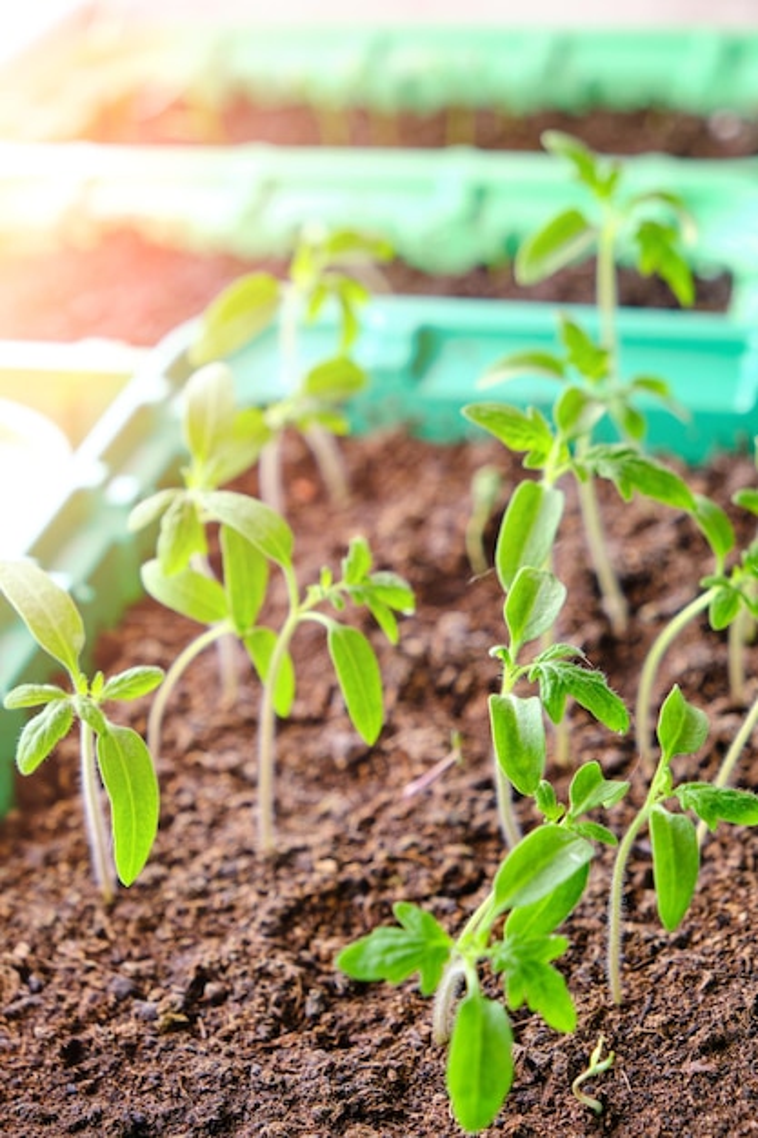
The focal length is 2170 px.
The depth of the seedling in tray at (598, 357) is 43 cm.
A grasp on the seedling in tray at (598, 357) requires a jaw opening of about 4 cm.
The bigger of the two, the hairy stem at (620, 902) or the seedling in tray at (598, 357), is the seedling in tray.
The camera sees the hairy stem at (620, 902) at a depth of 36 cm.
